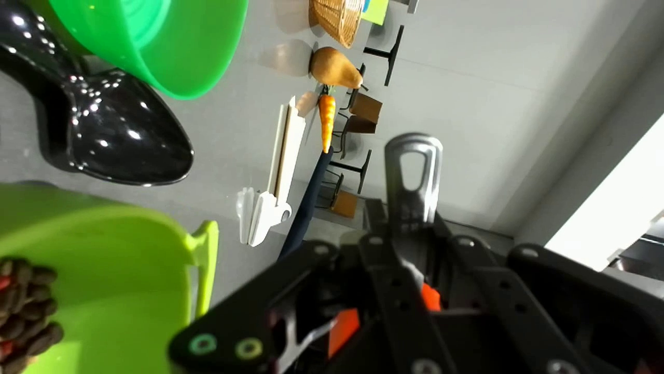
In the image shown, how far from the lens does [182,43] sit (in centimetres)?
22.5

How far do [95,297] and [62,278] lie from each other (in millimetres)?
16

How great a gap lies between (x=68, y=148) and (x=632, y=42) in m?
4.34

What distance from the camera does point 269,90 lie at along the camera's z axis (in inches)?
19.01

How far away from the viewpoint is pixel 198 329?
0.09 metres

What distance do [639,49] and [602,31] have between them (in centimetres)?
37.7

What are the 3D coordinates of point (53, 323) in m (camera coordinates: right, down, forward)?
(-0.124, 0.060, 0.170)

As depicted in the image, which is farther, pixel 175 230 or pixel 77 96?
pixel 77 96

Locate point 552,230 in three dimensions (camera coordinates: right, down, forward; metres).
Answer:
(2.417, 0.473, 4.190)

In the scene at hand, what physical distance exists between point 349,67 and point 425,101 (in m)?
3.50

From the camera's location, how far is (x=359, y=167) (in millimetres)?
4614

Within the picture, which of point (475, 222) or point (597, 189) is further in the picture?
point (475, 222)

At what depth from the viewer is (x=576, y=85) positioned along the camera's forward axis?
141.86 inches

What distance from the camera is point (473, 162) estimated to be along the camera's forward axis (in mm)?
4252

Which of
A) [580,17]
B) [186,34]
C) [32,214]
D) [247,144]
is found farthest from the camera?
[580,17]

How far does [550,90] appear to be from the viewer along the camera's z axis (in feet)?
12.03

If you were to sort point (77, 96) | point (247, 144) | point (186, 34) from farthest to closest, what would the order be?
point (247, 144) > point (186, 34) > point (77, 96)

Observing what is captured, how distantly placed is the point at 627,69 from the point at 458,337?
14.489 feet

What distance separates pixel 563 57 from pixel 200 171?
4.02 m

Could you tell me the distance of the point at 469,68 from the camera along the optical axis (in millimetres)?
3680

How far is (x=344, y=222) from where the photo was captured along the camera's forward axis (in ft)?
15.26

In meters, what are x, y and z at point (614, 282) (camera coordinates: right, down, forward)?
(0.079, 0.027, 0.106)

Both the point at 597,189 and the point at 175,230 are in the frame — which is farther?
the point at 597,189
